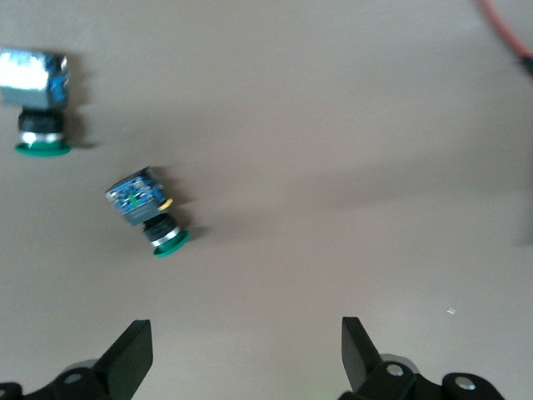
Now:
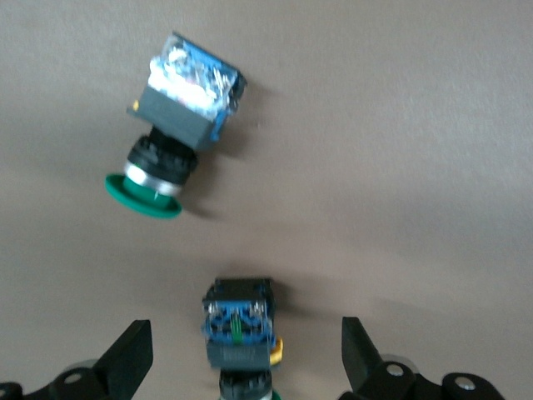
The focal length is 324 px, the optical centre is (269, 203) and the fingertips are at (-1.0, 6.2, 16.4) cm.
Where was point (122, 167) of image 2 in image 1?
[19, 136]
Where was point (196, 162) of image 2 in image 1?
[63, 116]
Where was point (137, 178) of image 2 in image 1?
[31, 139]
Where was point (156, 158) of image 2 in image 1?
[32, 122]
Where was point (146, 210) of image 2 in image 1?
[47, 153]
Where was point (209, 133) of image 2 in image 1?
[51, 97]
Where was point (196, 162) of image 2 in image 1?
[62, 116]
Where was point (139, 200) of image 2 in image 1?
[40, 150]
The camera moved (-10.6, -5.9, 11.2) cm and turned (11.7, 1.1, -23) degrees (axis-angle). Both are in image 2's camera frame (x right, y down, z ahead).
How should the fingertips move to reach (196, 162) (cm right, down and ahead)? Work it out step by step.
In image 1: (63, 116)
Lens distortion: small
Without the rotation = (63, 116) rotated by (-11.7, -1.1, 23) degrees = (102, 111)
Parallax in x = 102 − 196 = -94 px
Pixels from centre = 102 − 269 = -167 px
Depth = (focal length × move right − pixels from centre × move ahead) / parallax = (324 × (-10.6) − (-167) × 11.2) / (-94) = (-3434.4 − (-1870.4)) / (-94) = -1564 / (-94) = 16.6 cm
Right of the camera = (x − centre x) × depth / focal length = (196 − 269) × 16.6 / 324 = -3.7 cm
Down from the camera = (y − centre y) × depth / focal length = (162 − 203) × 16.6 / 324 = -2.1 cm
Offset = (right, down, depth) − fingertips = (-3.7, -2.1, 16.6) − (-1.0, 6.2, 16.4) = (-2.7, -8.3, 0.2) cm
Between the fingers? no
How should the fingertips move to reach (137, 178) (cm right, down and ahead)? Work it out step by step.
In image 1: (31, 139)
Lens distortion: small
Without the rotation = (31, 139) rotated by (-11.7, -1.1, 23) degrees = (63, 118)
Parallax in x = 63 − 137 = -74 px
Pixels from centre = 63 − 269 = -206 px
Depth = (focal length × move right − pixels from centre × move ahead) / parallax = (324 × (-10.6) − (-206) × 11.2) / (-74) = (-3434.4 − (-2307.2)) / (-74) = -1127.2 / (-74) = 15.2 cm
Right of the camera = (x − centre x) × depth / focal length = (137 − 269) × 15.2 / 324 = -6.2 cm
Down from the camera = (y − centre y) × depth / focal length = (178 − 203) × 15.2 / 324 = -1.2 cm
Offset = (right, down, depth) − fingertips = (-6.2, -1.2, 15.2) − (-1.0, 6.2, 16.4) = (-5.2, -7.4, -1.2) cm
Between the fingers? no
